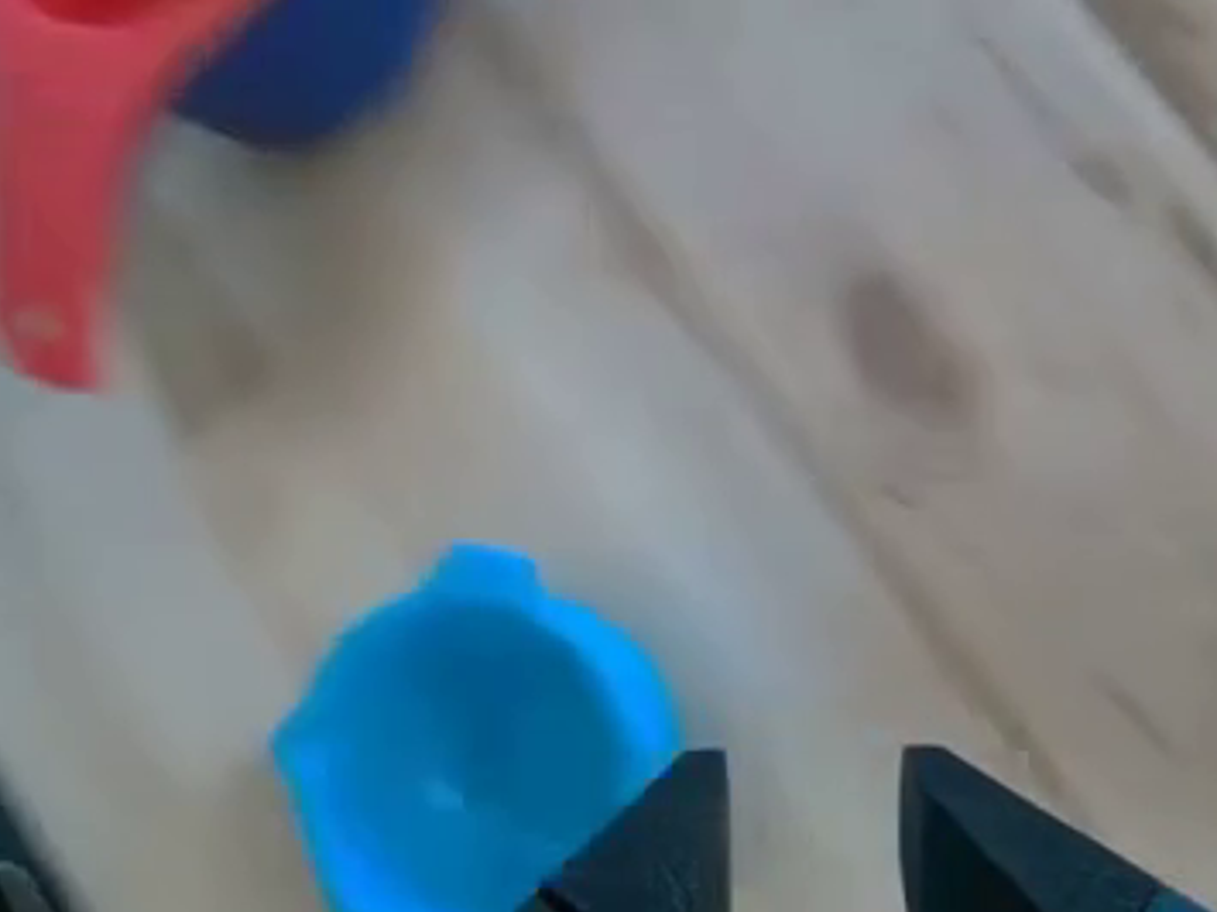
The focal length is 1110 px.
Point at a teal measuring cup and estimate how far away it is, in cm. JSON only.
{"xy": [461, 790], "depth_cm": 23.0}
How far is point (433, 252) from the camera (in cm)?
25.0
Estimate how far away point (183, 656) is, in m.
0.274
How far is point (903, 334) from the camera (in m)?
0.221
